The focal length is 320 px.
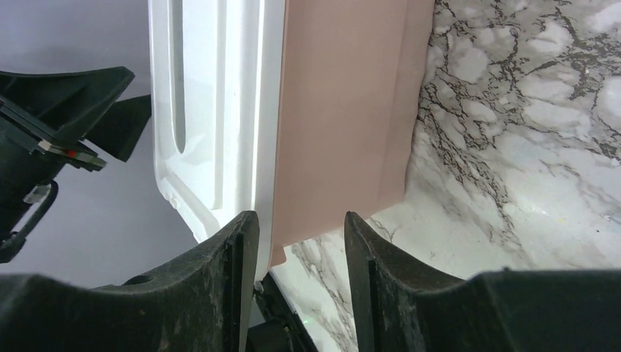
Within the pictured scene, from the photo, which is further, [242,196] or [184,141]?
[184,141]

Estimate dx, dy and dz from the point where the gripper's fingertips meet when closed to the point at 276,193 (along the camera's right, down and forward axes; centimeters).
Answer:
(-1.4, -1.1, 2.3)

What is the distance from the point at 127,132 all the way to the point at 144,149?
171 mm

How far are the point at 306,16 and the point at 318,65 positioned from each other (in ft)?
0.08

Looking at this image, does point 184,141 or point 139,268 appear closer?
point 184,141

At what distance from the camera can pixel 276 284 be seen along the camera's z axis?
1.568ft

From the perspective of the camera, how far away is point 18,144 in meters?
0.25

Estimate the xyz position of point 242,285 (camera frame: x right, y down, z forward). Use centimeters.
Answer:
(-2.5, 3.8, 11.1)

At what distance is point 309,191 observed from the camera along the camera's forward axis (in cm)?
18.9

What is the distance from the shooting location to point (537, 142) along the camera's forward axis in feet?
0.59

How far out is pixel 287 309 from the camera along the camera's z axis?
449 millimetres

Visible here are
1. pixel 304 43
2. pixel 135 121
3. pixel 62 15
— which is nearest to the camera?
pixel 304 43

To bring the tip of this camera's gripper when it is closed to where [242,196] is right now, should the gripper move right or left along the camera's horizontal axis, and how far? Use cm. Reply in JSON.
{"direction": "left", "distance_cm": 2.9}

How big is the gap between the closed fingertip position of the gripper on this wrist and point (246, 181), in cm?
3.2

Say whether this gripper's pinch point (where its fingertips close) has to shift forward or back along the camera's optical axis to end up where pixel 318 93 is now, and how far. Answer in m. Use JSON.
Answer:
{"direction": "forward", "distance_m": 0.020}

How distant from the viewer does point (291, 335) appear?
1.404 ft

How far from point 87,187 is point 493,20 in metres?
0.54

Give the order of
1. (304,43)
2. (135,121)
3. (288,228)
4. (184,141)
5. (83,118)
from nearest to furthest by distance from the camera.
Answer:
(304,43)
(288,228)
(184,141)
(83,118)
(135,121)

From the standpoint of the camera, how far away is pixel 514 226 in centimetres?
19.4

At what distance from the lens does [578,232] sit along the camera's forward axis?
167 mm

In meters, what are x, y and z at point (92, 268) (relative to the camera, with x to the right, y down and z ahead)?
(-0.393, 0.162, 0.562)

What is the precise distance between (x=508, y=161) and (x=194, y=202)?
203mm

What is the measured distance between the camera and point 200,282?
7.4 cm

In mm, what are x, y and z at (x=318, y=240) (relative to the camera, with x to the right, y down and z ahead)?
(7, 73, 373)

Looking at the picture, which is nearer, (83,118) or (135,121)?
(83,118)

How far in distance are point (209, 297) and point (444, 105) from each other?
0.21m

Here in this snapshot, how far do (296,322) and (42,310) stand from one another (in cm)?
43.4
